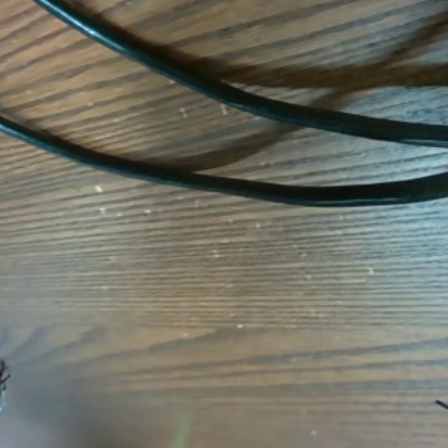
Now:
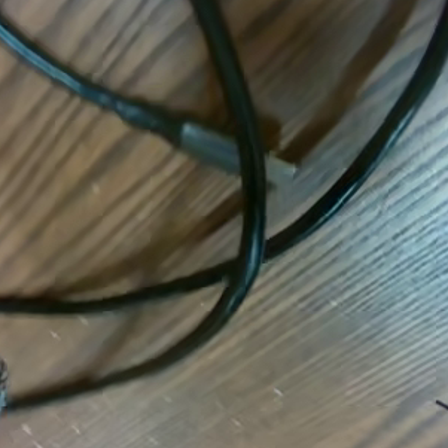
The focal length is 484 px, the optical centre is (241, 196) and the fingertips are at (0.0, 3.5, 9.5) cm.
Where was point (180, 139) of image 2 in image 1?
out of view
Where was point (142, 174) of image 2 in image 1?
out of view
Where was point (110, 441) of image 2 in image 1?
[175, 233]
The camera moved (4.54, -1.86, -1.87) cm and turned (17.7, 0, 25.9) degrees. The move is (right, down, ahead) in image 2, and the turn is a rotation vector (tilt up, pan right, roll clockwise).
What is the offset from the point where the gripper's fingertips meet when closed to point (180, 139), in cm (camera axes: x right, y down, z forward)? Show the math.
Match in image 1: out of view, so can't triangulate
Depth ≈ 11.4 cm
Right of the camera = (x - centre x) * depth / focal length = (180 - 241) * 11.4 / 484 = -1.4 cm
Down from the camera = (y - centre y) * depth / focal length = (139 - 196) * 11.4 / 484 = -1.3 cm
Offset = (right, down, depth) - fingertips = (-1.4, -1.3, 11.4) - (0.0, 3.5, 9.5) = (-1.4, -4.8, 1.9) cm
Would closing now pinch that exact spot? no
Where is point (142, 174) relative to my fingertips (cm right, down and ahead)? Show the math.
Match in image 1: out of view, so can't triangulate
Depth ≈ 12.9 cm
Right of the camera = (x - centre x) * depth / focal length = (142 - 241) * 12.9 / 484 = -2.6 cm
Down from the camera = (y - centre y) * depth / focal length = (174 - 196) * 12.9 / 484 = -0.6 cm
Offset = (right, down, depth) - fingertips = (-2.6, -0.6, 12.9) - (0.0, 3.5, 9.5) = (-2.6, -4.1, 3.4) cm
Would closing now pinch that exact spot? no
